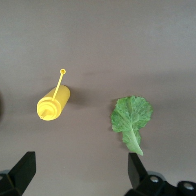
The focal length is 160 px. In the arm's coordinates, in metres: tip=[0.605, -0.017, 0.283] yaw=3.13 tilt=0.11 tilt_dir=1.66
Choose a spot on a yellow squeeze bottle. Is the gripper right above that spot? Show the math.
Yellow squeeze bottle: pixel (52, 104)
Spot straight below the gripper: (87, 97)
Error right in the image ≈ -0.061 m
Error up in the image ≈ 0.019 m, ignoring height (the point only appears below the landing spot because of the viewpoint)
Image right, in the arm's axes = (cos(yaw), sin(yaw)) = (cos(3.13), sin(3.13)) = (-1.000, 0.012)
Image up, in the arm's axes = (-sin(yaw), cos(yaw)) = (-0.012, -1.000)
Move = error right × image right + error up × image up = -0.061 × (-1.000, 0.012) + 0.019 × (-0.012, -1.000) = (0.061, -0.020) m
New position = tip + move = (0.605, -0.017) + (0.061, -0.020) = (0.666, -0.037) m
Distance to move = √(0.061² + (-0.020)²) = 0.064 m
Lined up (within 0.02 m)? 0.064 ≥ 0.02, so no
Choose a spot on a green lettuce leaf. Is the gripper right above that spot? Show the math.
Green lettuce leaf: pixel (131, 118)
Spot straight below the gripper: (87, 97)
Error right in the image ≈ 0.122 m
Error up in the image ≈ -0.059 m
Image right, in the arm's axes = (cos(yaw), sin(yaw)) = (cos(3.13), sin(3.13)) = (-1.000, 0.012)
Image up, in the arm's axes = (-sin(yaw), cos(yaw)) = (-0.012, -1.000)
Move = error right × image right + error up × image up = 0.122 × (-1.000, 0.012) + (-0.059) × (-0.012, -1.000) = (-0.121, 0.060) m
New position = tip + move = (0.605, -0.017) + (-0.121, 0.060) = (0.484, 0.043) m
Distance to move = √((-0.121)² + 0.060²) = 0.135 m
Lined up (within 0.02 m)? 0.135 ≥ 0.02, so no
